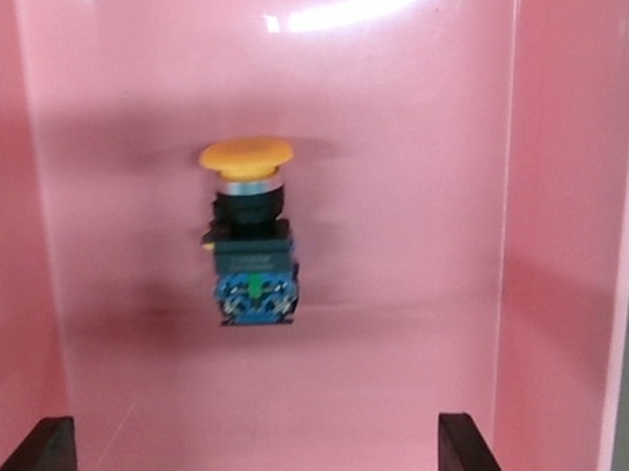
Which way is the button seen at (250,232) from the hand, and how far along each of the hand's axes in centimeters?
Looks like 0.9 centimetres to the left, 3.3 centimetres up and 11.0 centimetres forward.
